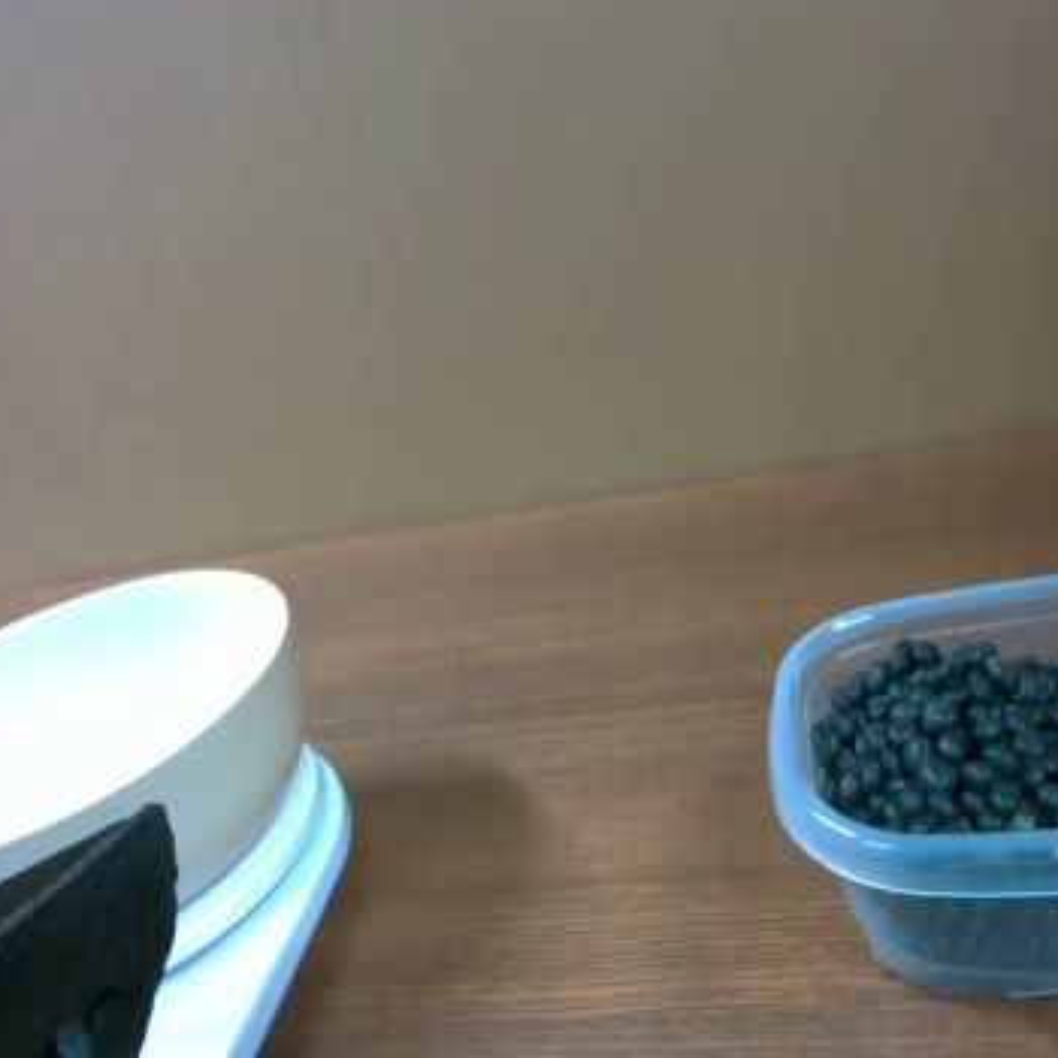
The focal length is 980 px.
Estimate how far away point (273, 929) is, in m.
0.326
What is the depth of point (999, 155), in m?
0.538
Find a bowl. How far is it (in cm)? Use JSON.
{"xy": [974, 905], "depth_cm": 24.4}
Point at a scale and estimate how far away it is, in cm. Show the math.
Pixel: (249, 920)
Edges: (205, 891), (306, 939)
Apparent size = sqrt((306 - 205)**2 + (939 - 891)**2) = 112 px
Real size ~ 3.7 cm
Distance = focal length * real size / apparent size = 980 * 3.7 / 112 = 32.4 cm
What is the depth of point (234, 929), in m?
0.321
